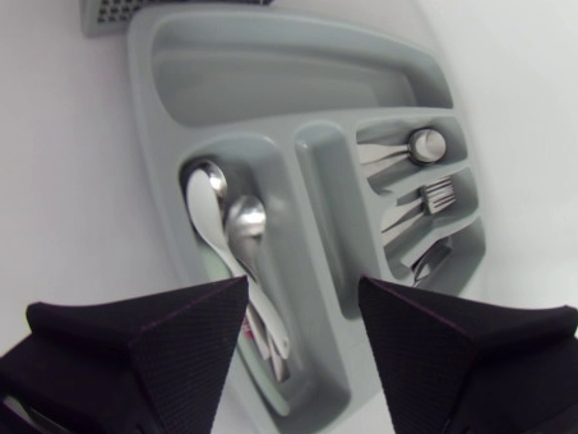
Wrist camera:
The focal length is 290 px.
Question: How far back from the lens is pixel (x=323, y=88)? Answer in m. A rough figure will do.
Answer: 0.24 m

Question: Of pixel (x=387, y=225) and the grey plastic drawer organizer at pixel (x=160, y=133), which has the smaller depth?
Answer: the grey plastic drawer organizer at pixel (x=160, y=133)

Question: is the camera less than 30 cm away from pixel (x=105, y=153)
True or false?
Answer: true

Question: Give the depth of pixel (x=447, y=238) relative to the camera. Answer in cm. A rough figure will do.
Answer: 35 cm

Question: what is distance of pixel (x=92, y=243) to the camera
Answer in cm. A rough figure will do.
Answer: 13 cm

